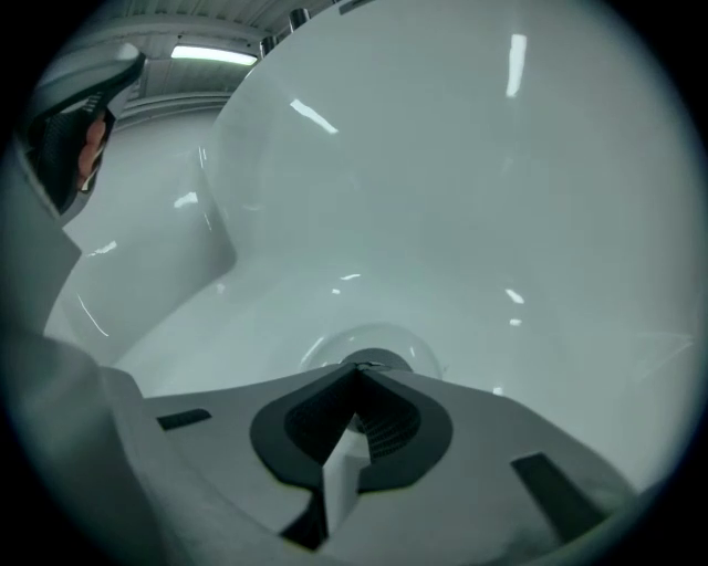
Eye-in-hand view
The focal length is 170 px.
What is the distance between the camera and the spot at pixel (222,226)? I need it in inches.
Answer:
17.4 in
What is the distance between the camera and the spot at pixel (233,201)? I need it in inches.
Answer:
15.5 in
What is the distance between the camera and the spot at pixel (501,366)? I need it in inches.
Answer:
11.5 in
